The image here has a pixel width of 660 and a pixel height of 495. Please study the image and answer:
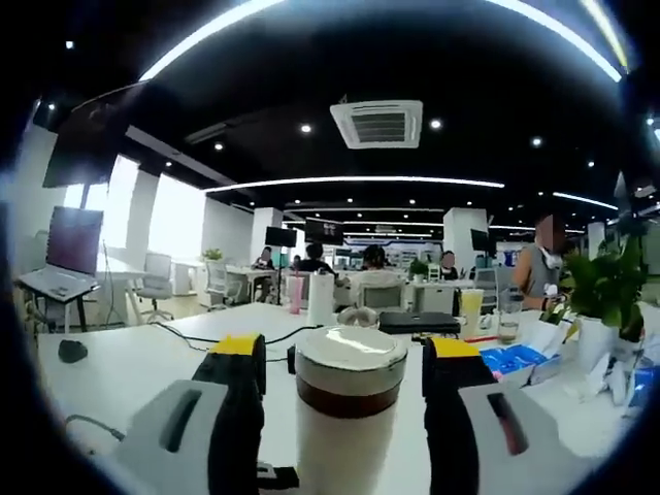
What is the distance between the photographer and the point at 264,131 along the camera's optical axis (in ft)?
9.49

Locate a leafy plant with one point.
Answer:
(603, 294)

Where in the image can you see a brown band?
[349, 401]

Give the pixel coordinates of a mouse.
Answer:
(69,352)

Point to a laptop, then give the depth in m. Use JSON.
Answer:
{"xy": [418, 321], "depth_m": 0.793}

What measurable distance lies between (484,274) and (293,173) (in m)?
3.92

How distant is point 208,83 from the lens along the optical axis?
174.1 centimetres

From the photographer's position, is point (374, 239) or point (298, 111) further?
point (374, 239)

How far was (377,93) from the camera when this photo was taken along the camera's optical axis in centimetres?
202.1

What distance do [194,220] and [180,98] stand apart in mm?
3151

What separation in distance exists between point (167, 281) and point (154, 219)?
84.22 inches

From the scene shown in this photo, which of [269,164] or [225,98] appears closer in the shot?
[225,98]

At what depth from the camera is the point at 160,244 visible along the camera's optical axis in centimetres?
336.7

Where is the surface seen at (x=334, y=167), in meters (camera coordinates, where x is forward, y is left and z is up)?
(3.999, 0.123, 1.399)

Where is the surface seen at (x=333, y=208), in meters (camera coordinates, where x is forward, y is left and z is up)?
(5.531, 0.191, 0.821)

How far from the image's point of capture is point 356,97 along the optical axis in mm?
2038

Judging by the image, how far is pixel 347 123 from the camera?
2289 millimetres

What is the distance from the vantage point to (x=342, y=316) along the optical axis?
811mm

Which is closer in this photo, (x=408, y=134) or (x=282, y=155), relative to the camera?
(x=408, y=134)

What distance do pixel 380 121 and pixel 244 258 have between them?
507.3cm

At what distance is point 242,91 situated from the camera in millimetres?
2010
